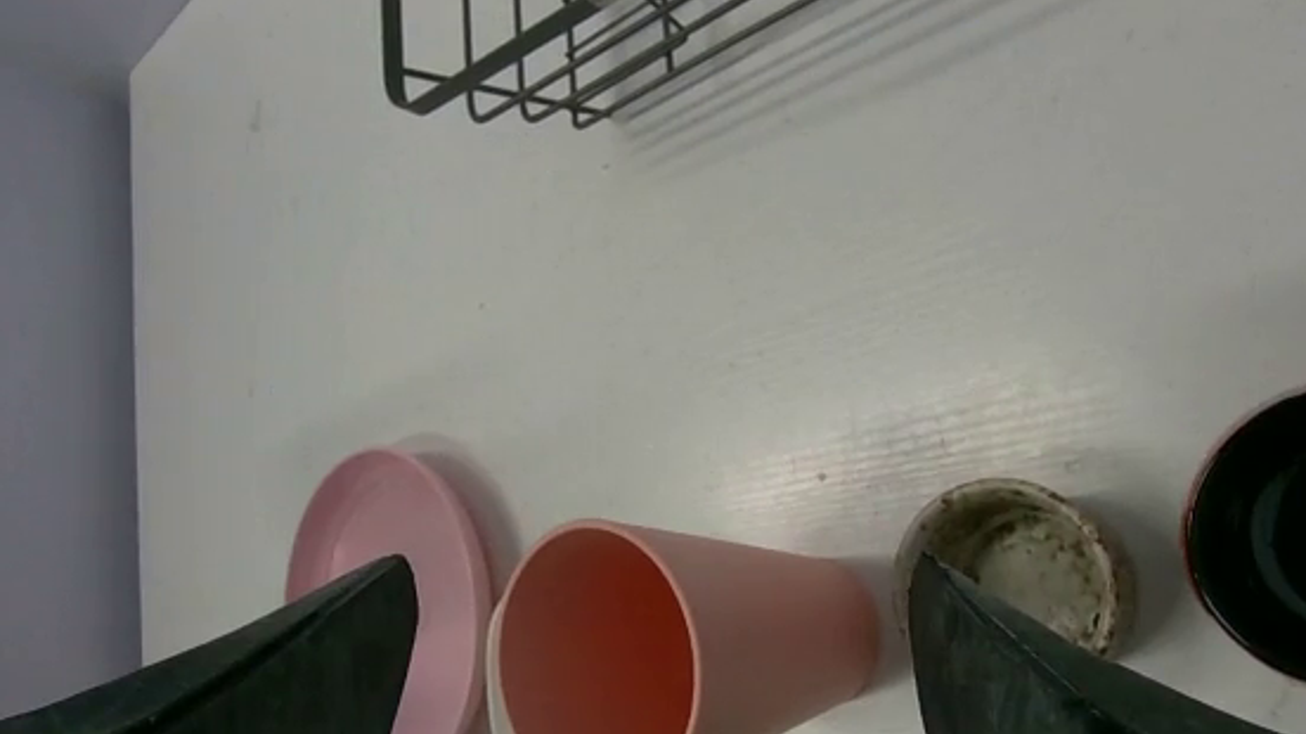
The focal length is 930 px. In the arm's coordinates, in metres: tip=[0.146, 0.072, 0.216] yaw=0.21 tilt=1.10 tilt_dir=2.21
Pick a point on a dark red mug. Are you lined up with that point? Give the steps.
Dark red mug: pixel (1304, 526)
Where the gripper would land if lowered straight down: (1082, 556)
Error right in the image: about 0.064 m
Error up in the image: about 0.009 m
Image right, in the arm's axes = (cos(yaw), sin(yaw)) = (cos(0.21), sin(0.21)) = (0.978, 0.208)
Image up, in the arm's axes = (-sin(yaw), cos(yaw)) = (-0.208, 0.978)
Move = error right * image right + error up * image up = 0.064 * (0.978, 0.208) + 0.009 * (-0.208, 0.978) = (0.061, 0.022) m
New position = tip + move = (0.146, 0.072) + (0.061, 0.022) = (0.207, 0.094) m
Distance to move = sqrt(0.061^2 + 0.022^2) = 0.065 m
Lined up (within 0.02 m)? 0.065 >= 0.02, so no
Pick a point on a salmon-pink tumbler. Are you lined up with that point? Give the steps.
Salmon-pink tumbler: pixel (658, 652)
Where the gripper would land if lowered straight down: (1082, 556)
Error right in the image: about -0.131 m
Error up in the image: about -0.035 m
Image right, in the arm's axes = (cos(yaw), sin(yaw)) = (cos(0.21), sin(0.21)) = (0.978, 0.208)
Image up, in the arm's axes = (-sin(yaw), cos(yaw)) = (-0.208, 0.978)
Move = error right * image right + error up * image up = -0.131 * (0.978, 0.208) + (-0.035) * (-0.208, 0.978) = (-0.121, -0.061) m
New position = tip + move = (0.146, 0.072) + (-0.121, -0.061) = (0.025, 0.011) m
Distance to move = sqrt((-0.121)^2 + (-0.061)^2) = 0.136 m
Lined up (within 0.02 m)? 0.136 >= 0.02, so no
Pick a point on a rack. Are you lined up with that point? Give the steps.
Rack: pixel (580, 10)
Where the gripper would land if lowered straight down: (1082, 556)
Error right in the image: about -0.134 m
Error up in the image: about 0.193 m
Image right, in the arm's axes = (cos(yaw), sin(yaw)) = (cos(0.21), sin(0.21)) = (0.978, 0.208)
Image up, in the arm's axes = (-sin(yaw), cos(yaw)) = (-0.208, 0.978)
Move = error right * image right + error up * image up = -0.134 * (0.978, 0.208) + 0.193 * (-0.208, 0.978) = (-0.171, 0.161) m
New position = tip + move = (0.146, 0.072) + (-0.171, 0.161) = (-0.025, 0.233) m
Distance to move = sqrt((-0.171)^2 + 0.161^2) = 0.235 m
Lined up (within 0.02 m)? 0.235 >= 0.02, so no
